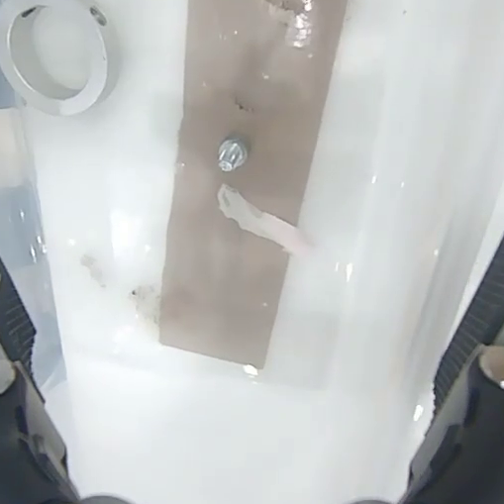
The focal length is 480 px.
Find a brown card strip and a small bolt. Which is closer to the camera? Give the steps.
Brown card strip: pixel (264, 19), depth ~ 17.5 cm
Small bolt: pixel (233, 154), depth ~ 20.4 cm
Depths: 17.5 < 20.4
Closer: brown card strip
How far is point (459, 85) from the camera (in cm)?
17.5
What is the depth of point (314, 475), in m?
0.317
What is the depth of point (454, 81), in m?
0.175
